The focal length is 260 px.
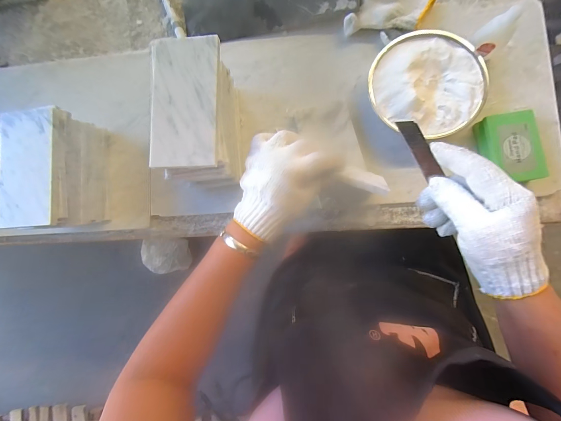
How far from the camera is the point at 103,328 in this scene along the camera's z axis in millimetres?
1313

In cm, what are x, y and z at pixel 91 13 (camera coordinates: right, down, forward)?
(-33.7, -35.0, 47.0)

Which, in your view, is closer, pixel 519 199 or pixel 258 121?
pixel 519 199

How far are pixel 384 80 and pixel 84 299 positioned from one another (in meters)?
1.582

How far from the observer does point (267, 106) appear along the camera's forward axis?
417 millimetres

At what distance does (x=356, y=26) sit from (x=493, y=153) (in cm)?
26.2

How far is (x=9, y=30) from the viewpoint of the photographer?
19.17 inches

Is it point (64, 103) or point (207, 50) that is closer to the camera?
point (207, 50)

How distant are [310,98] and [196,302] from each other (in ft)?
1.084

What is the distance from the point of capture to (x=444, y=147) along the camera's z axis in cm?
26.1

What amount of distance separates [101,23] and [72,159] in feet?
0.923

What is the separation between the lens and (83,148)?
0.384 m

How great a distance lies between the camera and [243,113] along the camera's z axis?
419 millimetres

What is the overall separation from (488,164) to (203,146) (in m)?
0.278

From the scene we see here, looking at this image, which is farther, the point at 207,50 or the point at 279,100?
the point at 279,100

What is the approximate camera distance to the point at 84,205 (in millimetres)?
379

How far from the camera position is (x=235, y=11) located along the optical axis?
41.7 cm

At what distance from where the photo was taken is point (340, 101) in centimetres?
39.1

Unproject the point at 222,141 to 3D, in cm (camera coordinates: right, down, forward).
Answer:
(-6.9, -8.1, 31.1)

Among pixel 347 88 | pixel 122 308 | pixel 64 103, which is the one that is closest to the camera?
pixel 347 88

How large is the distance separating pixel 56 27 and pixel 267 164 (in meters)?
0.514

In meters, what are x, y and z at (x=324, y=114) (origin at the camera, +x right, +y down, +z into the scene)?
(0.065, -0.142, 0.393)

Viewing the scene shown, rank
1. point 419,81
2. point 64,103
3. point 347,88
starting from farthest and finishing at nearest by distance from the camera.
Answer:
point 64,103
point 347,88
point 419,81
